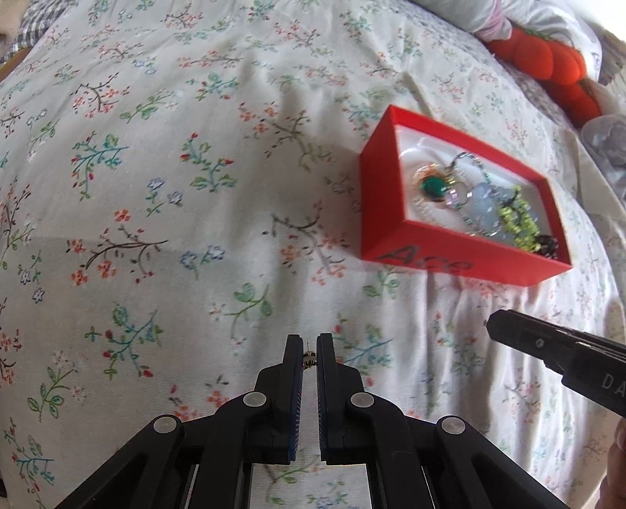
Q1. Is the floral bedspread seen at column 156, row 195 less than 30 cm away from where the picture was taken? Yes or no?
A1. Yes.

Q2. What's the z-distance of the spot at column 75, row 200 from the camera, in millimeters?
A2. About 131 mm.

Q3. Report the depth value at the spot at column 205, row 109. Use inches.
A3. About 7.2 in.

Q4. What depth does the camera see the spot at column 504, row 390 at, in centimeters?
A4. About 17.1 cm.

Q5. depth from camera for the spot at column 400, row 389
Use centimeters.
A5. About 15.8 cm.

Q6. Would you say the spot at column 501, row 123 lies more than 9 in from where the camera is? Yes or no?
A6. Yes.

